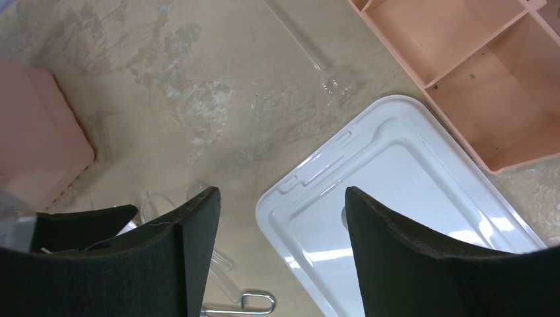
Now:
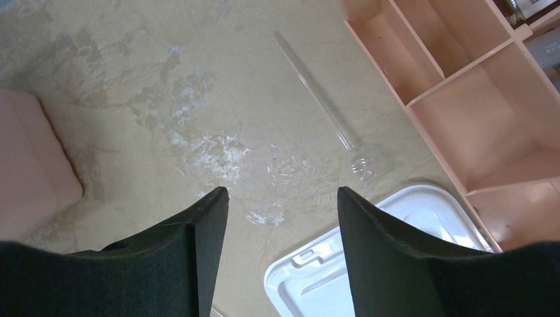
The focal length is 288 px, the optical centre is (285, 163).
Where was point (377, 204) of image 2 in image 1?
[351, 122]
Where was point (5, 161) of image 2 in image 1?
[24, 121]
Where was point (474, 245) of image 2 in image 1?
[444, 145]
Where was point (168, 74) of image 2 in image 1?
[159, 32]
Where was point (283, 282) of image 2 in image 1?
[272, 212]
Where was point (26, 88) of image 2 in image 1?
[42, 67]
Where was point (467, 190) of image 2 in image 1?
[426, 83]
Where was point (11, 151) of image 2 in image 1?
[29, 114]
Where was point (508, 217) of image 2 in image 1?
[476, 117]
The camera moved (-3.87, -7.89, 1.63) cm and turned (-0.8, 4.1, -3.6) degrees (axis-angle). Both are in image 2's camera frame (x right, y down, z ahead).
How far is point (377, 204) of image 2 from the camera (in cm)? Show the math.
Same point in image 1: (351, 122)
Lens distortion: small
Without the rotation = (351, 122) rotated by (0.8, -4.1, 3.6) degrees = (332, 122)
Parallax in y = 122 - 204 = -82 px
Pixels from centre = 122 - 163 = -41 px
Depth = (focal length * move down - pixels from centre * move ahead) / parallax = (288 * (-7.89) - (-41) * 1.63) / (-82) = (-2272.32 - (-66.83)) / (-82) = -2205.49 / (-82) = 26.9 cm
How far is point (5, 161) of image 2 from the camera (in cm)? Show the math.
Same point in image 1: (24, 121)
Lens distortion: small
Without the rotation = (24, 121) rotated by (0.8, -4.1, 3.6) degrees = (-13, 95)
Parallax in y = 95 - 161 = -66 px
Pixels from centre = 95 - 163 = -68 px
Depth = (focal length * move down - pixels from centre * move ahead) / parallax = (288 * (-7.89) - (-68) * 1.63) / (-66) = (-2272.32 - (-110.84)) / (-66) = -2161.48 / (-66) = 32.7 cm
